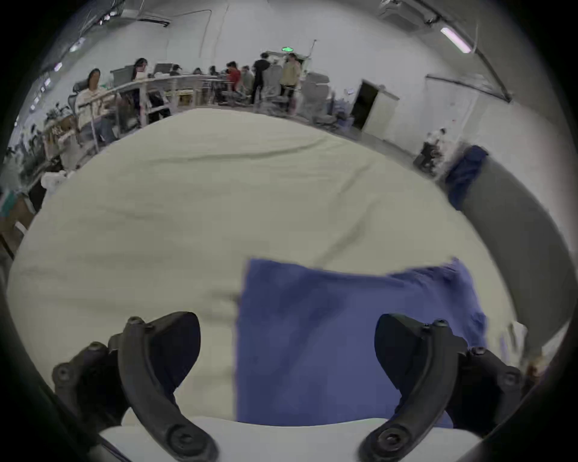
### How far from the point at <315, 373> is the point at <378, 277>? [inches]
7.1 in

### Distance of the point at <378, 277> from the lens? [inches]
9.9 in

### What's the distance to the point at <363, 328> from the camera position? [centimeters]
18.7 cm

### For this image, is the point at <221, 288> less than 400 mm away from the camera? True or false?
true

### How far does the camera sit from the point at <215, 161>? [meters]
0.395 m

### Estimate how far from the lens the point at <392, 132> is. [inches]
212.5 in

